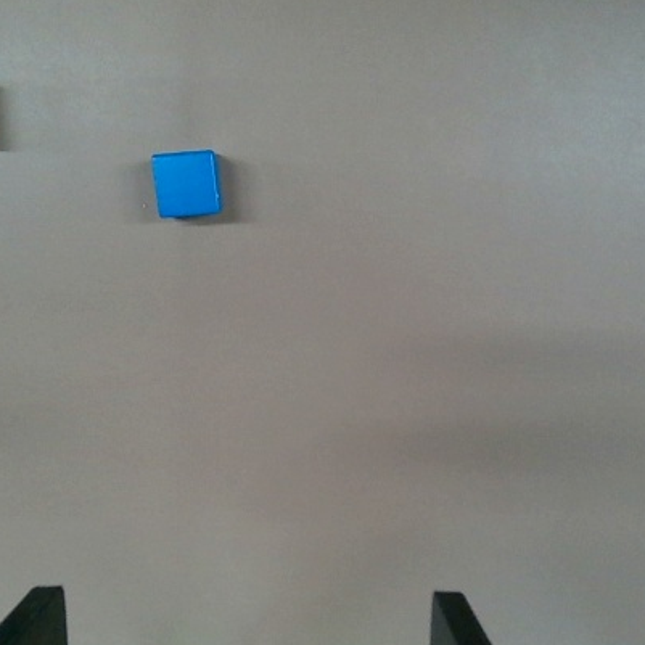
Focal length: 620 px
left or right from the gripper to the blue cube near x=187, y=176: left
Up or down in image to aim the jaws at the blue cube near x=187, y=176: up
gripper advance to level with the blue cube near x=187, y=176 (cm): 35.7
